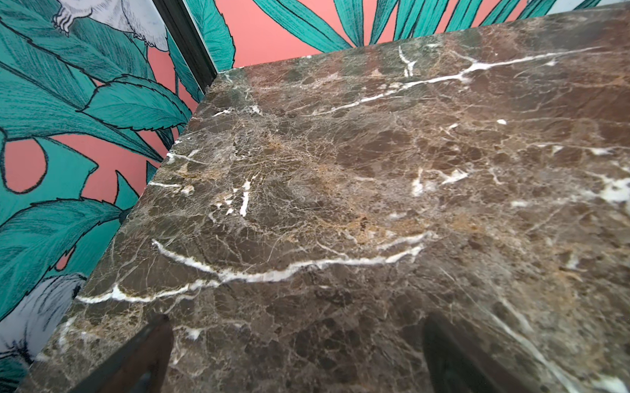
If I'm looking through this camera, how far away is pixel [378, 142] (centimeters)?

Approx. 24.5 cm

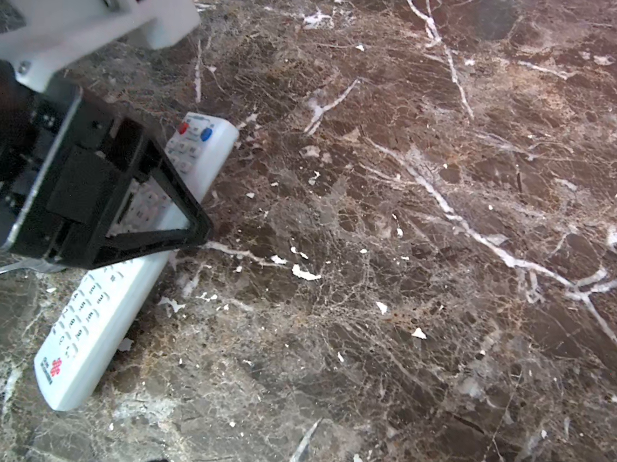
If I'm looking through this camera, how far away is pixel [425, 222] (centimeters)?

Approx. 25.2 cm

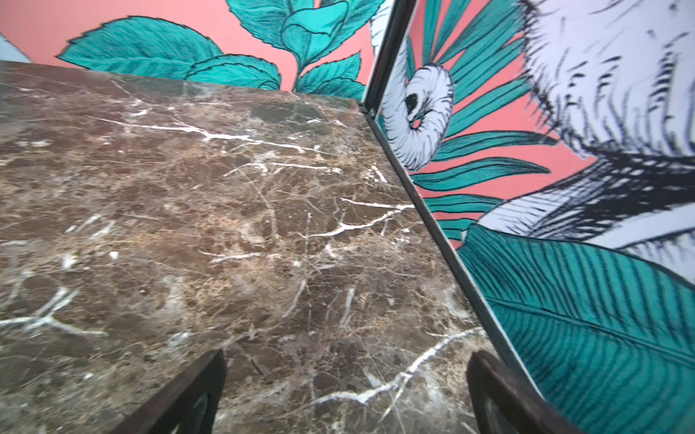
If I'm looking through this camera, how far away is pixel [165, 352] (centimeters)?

Approx. 19.5 cm

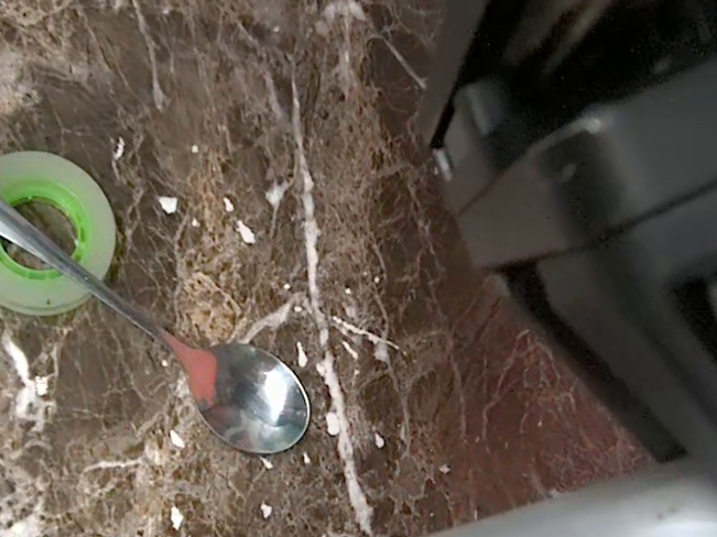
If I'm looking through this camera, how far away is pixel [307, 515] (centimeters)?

Approx. 27.1 cm

